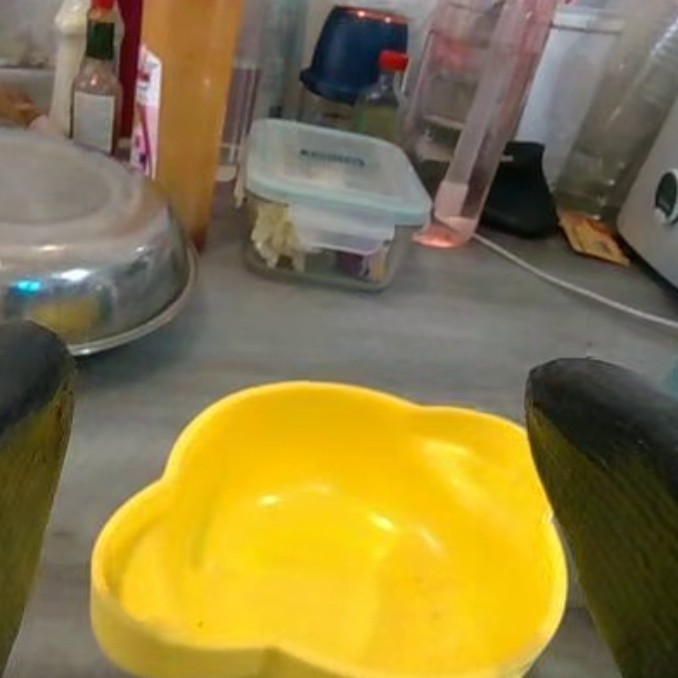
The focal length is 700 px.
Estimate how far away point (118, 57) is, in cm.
46.6
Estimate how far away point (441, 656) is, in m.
0.191
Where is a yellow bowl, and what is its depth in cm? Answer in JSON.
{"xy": [341, 556], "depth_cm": 22.2}
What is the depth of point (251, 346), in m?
0.351
